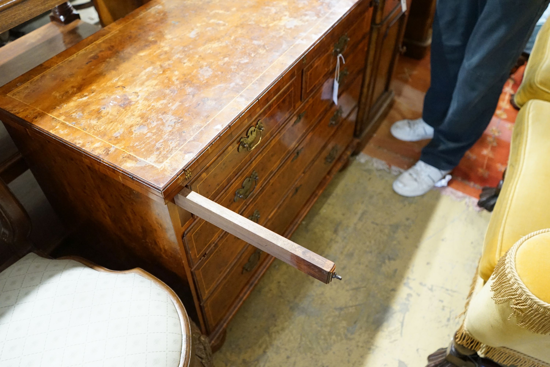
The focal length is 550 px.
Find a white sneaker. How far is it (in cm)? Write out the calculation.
Position in the image: (418, 180)
Edges: (393, 190), (450, 170)
Size in pixels = √((450 - 393)² + (190 - 170)²) = 60 px
True size ≈ 22.8 cm
Distance from the camera = focal length · true size / size in pixels = 550 · 22.8 / 60 = 209.0 cm
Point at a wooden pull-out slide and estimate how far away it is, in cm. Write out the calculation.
Position in the image: (258, 235)
Edges: (175, 196), (340, 278)
Size in pixels = √((340 - 175)² + (278 - 196)²) = 184 px
True size ≈ 37.5 cm
Distance from the camera = focal length · true size / size in pixels = 550 · 37.5 / 184 = 112.1 cm
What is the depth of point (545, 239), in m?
1.217
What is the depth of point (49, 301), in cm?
127.3
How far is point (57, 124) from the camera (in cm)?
121.7
